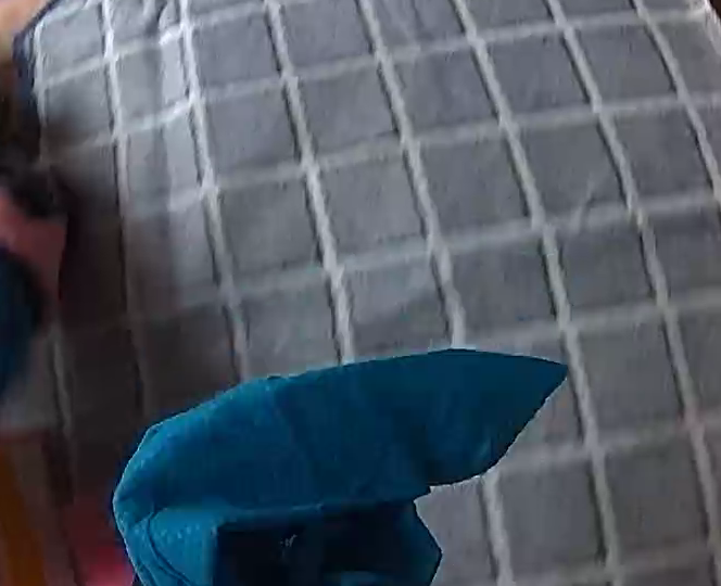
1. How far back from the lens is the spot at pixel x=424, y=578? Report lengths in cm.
9.5
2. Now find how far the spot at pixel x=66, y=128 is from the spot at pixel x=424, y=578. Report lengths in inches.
10.1
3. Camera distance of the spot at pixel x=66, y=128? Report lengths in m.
0.273
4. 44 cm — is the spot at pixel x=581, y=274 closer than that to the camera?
Yes.
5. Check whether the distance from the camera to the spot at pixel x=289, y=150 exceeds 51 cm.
No.
